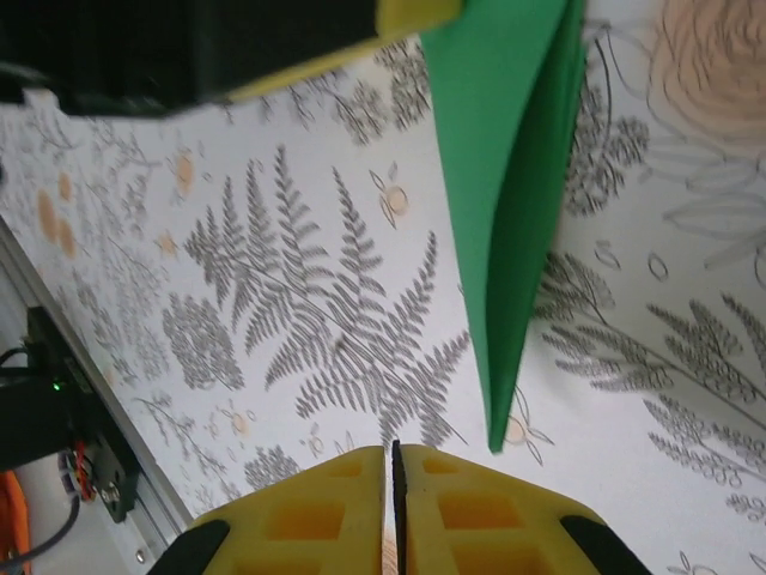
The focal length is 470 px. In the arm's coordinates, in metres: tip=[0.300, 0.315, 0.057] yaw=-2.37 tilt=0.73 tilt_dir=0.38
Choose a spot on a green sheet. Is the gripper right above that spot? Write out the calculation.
Green sheet: at (506, 66)
Where the gripper would land: (479, 405)
Gap right in the picture ≈ 0.002 m
Gap up in the picture ≈ 0.083 m
Picture right, in the arm's axes = (cos(yaw), sin(yaw)) = (cos(-2.37), sin(-2.37)) = (-0.717, -0.697)
Picture up, in the arm's axes = (-sin(yaw), cos(yaw)) = (0.697, -0.717)
Move = gap right × picture right + gap up × picture up = 0.002 × (-0.717, -0.697) + 0.083 × (0.697, -0.717) = (0.056, -0.061) m
Goal = tip + move = (0.300, 0.315) + (0.056, -0.061) = (0.356, 0.254) m
Length of the move = √(0.056² + (-0.061)²) = 0.083 m
Lined up (within 0.02 m)? 0.083 ≥ 0.02, so no
